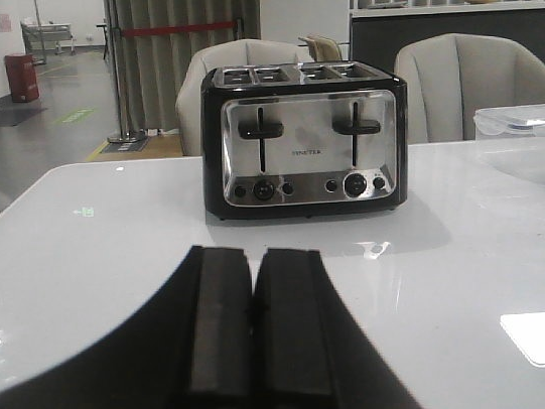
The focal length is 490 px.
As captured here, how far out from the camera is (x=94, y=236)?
62.6cm

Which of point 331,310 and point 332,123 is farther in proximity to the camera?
point 332,123

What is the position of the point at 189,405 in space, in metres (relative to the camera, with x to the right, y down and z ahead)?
(-0.012, 0.028, 0.072)

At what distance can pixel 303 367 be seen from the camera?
0.257ft

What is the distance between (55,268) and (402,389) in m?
0.544

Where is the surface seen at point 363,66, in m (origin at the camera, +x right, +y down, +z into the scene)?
(0.132, -0.201, 0.716)

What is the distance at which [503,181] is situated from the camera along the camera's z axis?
75.5cm

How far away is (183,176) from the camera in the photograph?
0.824 m

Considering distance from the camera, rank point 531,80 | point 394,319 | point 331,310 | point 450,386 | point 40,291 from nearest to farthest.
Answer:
point 331,310 → point 450,386 → point 394,319 → point 40,291 → point 531,80

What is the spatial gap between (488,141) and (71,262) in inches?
26.74

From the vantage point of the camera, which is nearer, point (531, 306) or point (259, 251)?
point (531, 306)

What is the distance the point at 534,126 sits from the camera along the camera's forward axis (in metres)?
0.755

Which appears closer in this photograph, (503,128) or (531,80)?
(503,128)

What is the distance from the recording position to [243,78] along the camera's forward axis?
0.689 metres

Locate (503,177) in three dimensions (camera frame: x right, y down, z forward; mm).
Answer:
(353, -42, 774)

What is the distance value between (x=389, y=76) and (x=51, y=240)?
0.469 metres

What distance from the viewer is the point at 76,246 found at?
1.970 ft

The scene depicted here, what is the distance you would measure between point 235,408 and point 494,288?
471 mm

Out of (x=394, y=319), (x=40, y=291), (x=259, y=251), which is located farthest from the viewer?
(x=259, y=251)

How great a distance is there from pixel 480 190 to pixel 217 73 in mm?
419

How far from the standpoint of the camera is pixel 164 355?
75 mm

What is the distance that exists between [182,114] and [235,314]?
4.440 feet

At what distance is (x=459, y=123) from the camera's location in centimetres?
143.3
